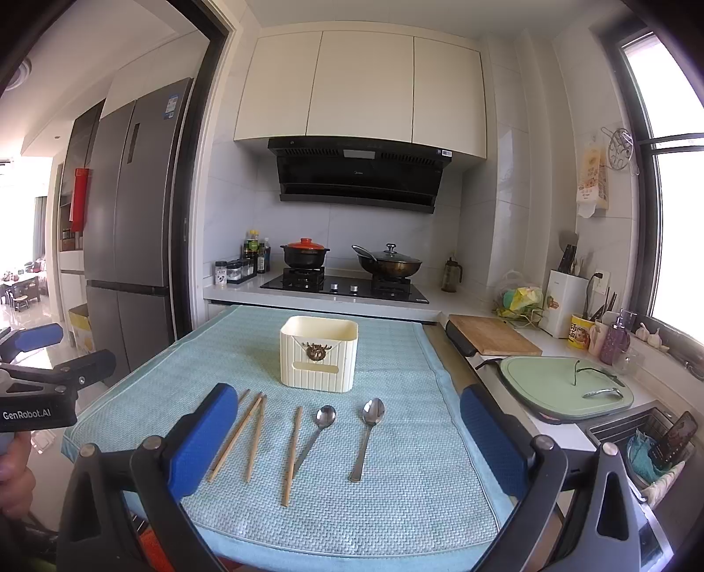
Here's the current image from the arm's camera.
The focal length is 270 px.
farther of the surface at (210, 362) and the surface at (188, 397) - The surface at (210, 362)
shallower of the surface at (204, 248) and the surface at (266, 258) - The surface at (204, 248)
depth to the surface at (440, 148) - 1.05 meters
camera range to the surface at (144, 227) - 0.97 meters
camera-to-surface at (486, 313) distance - 1.06 meters
Euclidean distance the surface at (486, 313) to the surface at (266, 258) - 1.22 meters
line length the surface at (440, 148) to the surface at (144, 227) - 1.44 meters
